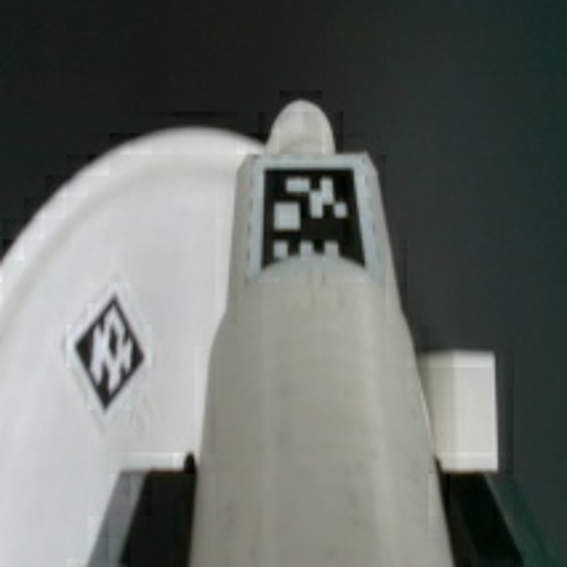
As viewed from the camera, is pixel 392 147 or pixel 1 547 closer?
pixel 1 547

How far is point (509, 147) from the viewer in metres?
0.232

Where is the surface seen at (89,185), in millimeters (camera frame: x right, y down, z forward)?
(-74, -21, 160)

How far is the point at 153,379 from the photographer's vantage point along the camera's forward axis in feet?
0.559

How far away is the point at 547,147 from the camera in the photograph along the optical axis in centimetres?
23.9

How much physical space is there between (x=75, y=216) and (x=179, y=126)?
0.050 metres

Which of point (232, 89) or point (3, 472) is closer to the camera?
point (3, 472)

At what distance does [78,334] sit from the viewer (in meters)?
0.165

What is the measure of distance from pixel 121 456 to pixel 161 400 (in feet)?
0.061

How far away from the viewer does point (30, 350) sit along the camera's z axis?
160mm

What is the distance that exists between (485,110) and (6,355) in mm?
236

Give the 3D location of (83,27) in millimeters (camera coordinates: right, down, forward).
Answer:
(-86, -62, 181)

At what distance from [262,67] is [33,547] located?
0.146 metres

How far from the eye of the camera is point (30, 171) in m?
0.170

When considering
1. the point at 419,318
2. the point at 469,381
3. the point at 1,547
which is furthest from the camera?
the point at 419,318

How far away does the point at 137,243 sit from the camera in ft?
0.566

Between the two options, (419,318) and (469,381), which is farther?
(419,318)

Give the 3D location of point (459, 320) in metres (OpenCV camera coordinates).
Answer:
(0.089, 0.011, 0.213)

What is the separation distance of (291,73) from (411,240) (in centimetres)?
7.6

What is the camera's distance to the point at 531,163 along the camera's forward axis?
0.235 meters

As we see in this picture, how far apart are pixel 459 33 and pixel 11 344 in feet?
0.752

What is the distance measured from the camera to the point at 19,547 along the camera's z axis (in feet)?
0.507

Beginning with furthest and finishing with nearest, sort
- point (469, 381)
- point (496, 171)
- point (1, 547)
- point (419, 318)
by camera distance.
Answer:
point (496, 171), point (419, 318), point (469, 381), point (1, 547)
